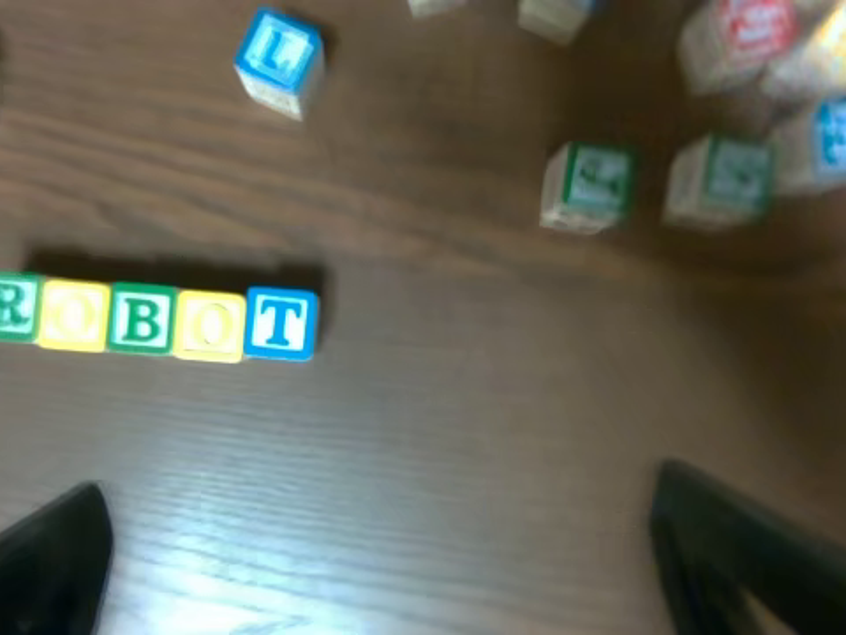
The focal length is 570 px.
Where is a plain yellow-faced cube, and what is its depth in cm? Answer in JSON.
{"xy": [212, 311], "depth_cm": 24.9}
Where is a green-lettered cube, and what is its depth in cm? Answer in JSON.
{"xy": [7, 291], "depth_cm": 25.0}
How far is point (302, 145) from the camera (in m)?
0.284
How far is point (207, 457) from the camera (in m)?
0.279
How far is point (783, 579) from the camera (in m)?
0.067
